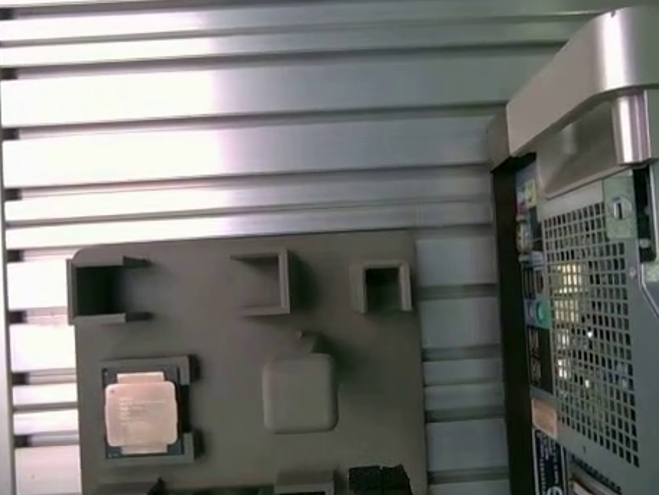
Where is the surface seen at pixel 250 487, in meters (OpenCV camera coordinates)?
(-0.050, 0.151, 0.355)

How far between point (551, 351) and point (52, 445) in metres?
0.31

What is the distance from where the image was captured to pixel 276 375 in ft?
0.74

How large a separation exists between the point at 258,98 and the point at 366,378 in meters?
0.19

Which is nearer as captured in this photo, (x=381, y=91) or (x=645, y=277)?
(x=645, y=277)

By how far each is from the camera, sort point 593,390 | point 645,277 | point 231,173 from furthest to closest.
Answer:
point 231,173 > point 593,390 > point 645,277

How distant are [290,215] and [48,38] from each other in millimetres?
198

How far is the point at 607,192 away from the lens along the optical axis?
0.24m

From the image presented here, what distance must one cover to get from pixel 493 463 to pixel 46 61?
1.290ft

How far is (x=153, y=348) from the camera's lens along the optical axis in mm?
364

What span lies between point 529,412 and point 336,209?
0.18 metres

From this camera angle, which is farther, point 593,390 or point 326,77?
point 326,77

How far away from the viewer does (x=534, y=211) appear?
326mm

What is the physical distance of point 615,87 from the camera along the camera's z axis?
21.0 cm

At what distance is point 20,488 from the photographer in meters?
0.36

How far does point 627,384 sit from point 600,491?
0.315 ft

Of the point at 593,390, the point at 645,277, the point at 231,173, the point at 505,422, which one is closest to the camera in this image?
the point at 645,277

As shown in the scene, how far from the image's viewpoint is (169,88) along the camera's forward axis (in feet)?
1.25

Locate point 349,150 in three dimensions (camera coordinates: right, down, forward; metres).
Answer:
(0.013, -0.063, 0.377)

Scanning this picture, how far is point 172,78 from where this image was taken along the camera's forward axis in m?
0.38

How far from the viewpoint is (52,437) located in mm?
367

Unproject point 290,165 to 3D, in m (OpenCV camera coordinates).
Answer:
(-0.025, -0.053, 0.377)
